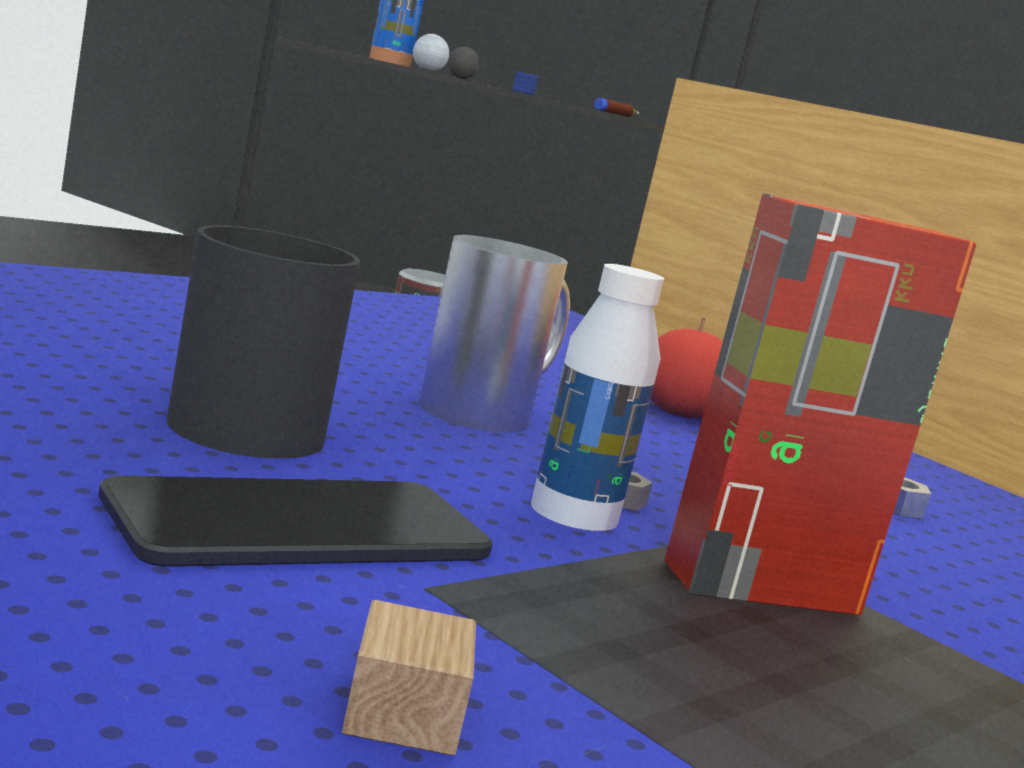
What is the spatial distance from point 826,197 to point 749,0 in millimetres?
2837

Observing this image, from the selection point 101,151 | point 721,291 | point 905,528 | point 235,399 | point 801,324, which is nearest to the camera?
point 801,324

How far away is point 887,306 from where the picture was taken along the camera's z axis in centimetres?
54.4

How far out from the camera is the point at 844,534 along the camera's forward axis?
572mm

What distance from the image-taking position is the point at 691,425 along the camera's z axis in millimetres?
886

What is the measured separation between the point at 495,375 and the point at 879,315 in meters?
0.264

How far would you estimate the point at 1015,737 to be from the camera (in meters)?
0.492

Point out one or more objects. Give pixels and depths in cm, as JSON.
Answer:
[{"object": "box", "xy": [815, 406], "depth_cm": 55.0}]

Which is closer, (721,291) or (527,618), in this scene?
(527,618)

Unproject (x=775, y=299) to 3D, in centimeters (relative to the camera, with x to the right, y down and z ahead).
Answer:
(11.3, -3.6, 53.2)

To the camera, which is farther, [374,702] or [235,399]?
[235,399]

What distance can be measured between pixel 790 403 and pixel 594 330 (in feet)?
0.348

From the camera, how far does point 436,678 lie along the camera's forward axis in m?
0.379

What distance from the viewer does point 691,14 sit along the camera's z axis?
3.870 meters

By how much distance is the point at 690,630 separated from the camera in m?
0.524

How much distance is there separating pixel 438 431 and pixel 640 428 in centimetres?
15.4

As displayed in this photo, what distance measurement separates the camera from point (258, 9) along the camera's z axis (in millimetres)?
4802

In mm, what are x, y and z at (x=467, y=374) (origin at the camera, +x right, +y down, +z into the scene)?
(-27, -6, 745)
